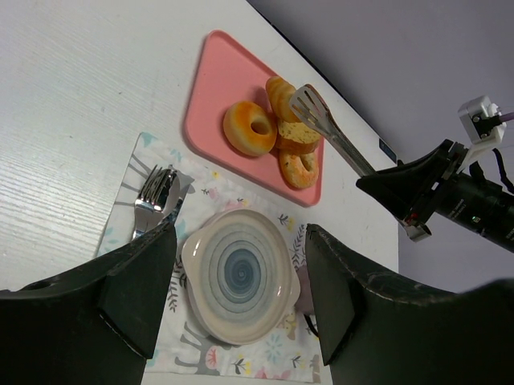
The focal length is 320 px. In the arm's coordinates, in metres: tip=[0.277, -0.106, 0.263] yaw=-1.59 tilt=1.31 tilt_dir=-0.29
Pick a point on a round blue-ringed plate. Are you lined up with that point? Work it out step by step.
Round blue-ringed plate: pixel (197, 249)
Going straight down, the gripper lands at: (75, 264)
Gap right in the picture ≈ 0.136 m
Gap up in the picture ≈ 0.029 m
Picture right, in the arm's axes = (cos(yaw), sin(yaw)) = (cos(-1.59), sin(-1.59)) = (-0.019, -1.000)
Picture up, in the arm's axes = (-sin(yaw), cos(yaw)) = (1.000, -0.019)
Move = gap right * picture right + gap up * picture up = 0.136 * (-0.019, -1.000) + 0.029 * (1.000, -0.019) = (0.026, -0.137) m
Target = tip + move = (0.277, -0.106) + (0.026, -0.137) = (0.303, -0.243) m
Length of the move = sqrt(0.026^2 + (-0.137)^2) = 0.139 m
Lined up (within 0.02 m)? 0.139 >= 0.02, so no
